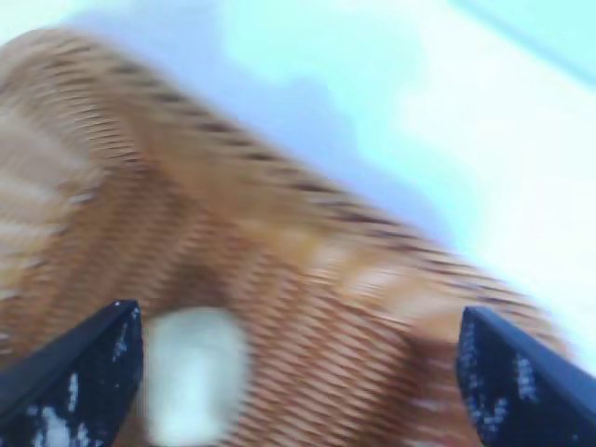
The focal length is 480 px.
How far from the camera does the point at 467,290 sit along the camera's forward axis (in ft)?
0.643

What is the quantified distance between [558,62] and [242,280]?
225mm

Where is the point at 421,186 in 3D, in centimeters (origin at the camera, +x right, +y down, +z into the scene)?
(7.0, -1.5, 27.9)

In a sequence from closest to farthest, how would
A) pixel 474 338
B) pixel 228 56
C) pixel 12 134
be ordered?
pixel 474 338 < pixel 12 134 < pixel 228 56

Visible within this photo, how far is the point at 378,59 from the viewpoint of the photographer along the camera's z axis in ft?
0.946

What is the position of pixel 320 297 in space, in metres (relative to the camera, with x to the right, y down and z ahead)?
(0.011, 0.046, 0.260)

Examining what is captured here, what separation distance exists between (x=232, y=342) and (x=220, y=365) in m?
0.013

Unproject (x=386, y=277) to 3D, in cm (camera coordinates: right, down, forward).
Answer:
(4.0, 3.0, 22.1)

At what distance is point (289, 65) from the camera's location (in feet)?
0.945

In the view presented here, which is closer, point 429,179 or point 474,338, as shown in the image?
point 474,338

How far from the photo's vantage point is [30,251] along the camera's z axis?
26.0 centimetres

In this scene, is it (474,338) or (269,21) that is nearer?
(474,338)

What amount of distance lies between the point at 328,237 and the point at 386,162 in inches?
3.28

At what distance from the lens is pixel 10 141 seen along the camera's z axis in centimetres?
22.7

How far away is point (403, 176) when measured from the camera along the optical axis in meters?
0.279

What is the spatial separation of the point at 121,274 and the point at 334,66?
0.564ft

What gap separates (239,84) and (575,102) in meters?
0.199

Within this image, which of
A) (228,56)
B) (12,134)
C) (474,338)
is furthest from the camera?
(228,56)

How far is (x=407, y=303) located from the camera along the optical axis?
9.00 inches

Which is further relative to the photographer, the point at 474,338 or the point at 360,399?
the point at 360,399

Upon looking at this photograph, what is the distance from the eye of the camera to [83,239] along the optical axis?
0.876 ft

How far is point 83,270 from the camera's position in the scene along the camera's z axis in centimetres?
26.5

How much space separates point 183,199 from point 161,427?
0.120 meters
